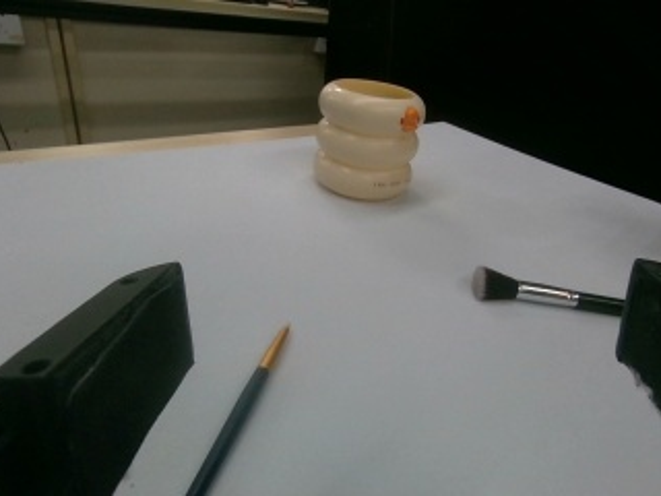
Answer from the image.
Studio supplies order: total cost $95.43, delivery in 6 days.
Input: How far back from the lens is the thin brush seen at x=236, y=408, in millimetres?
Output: 206
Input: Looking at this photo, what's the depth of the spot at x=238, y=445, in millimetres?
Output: 196
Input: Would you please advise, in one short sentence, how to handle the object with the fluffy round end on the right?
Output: Grip it by its dark handle so the soft bristles don't get bent.
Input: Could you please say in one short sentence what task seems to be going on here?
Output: A gripper seems to be getting ready to pick up brushes, perhaps to put them in the cream holder.
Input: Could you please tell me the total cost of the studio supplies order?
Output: $95.43
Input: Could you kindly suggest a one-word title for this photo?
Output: Brushes
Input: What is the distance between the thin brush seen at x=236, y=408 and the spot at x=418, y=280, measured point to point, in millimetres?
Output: 169
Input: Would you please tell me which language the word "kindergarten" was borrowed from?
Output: German
